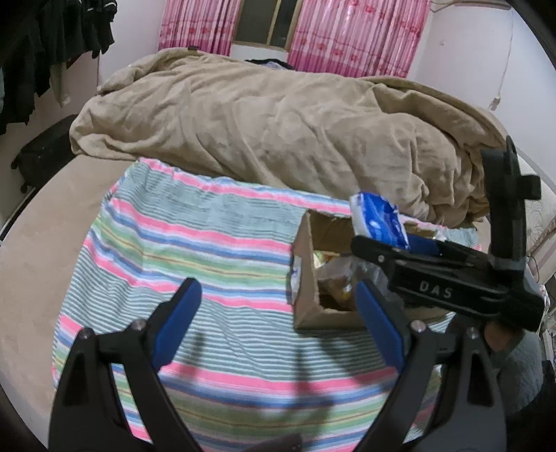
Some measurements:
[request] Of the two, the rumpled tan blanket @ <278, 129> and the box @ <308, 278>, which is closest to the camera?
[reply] It looks like the box is nearer.
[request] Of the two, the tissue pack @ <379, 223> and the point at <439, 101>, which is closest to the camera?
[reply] It looks like the tissue pack @ <379, 223> is nearer.
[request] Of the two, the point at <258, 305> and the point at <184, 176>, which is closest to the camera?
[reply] It looks like the point at <258, 305> is nearer.
